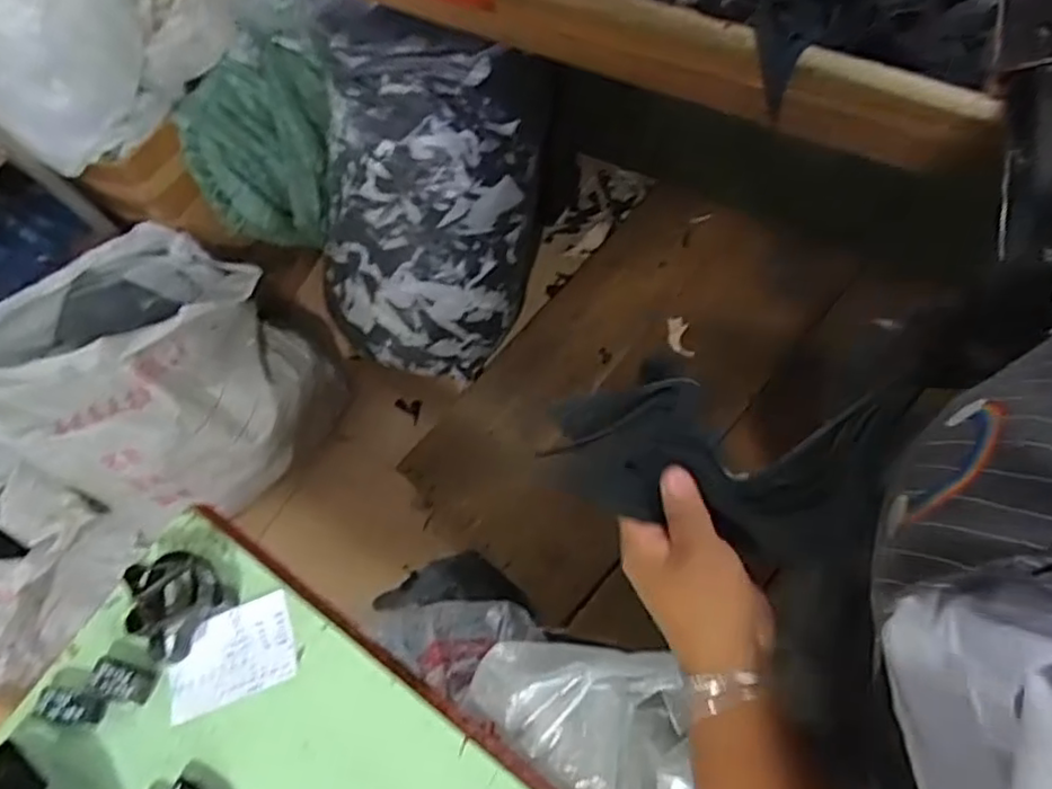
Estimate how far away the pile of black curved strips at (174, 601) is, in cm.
82.3
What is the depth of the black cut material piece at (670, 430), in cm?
40.0
